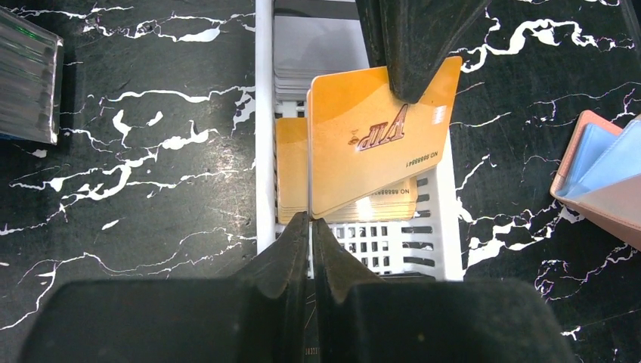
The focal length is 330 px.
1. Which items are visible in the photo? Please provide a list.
Orange cards, grey cards, white slotted basket, clear container, pink-rimmed container with light blue contents, black gripper, dark marbled surface
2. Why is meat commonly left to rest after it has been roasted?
Resting allows the juices to redistribute, so that the meat remains moist when it is carved.
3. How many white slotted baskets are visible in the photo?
One
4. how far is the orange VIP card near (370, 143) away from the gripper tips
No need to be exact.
0.05 metres.
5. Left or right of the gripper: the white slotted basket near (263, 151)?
Left.
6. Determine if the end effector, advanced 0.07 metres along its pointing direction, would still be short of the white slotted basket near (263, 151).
Nope.
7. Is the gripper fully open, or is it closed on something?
Closed on an orange card
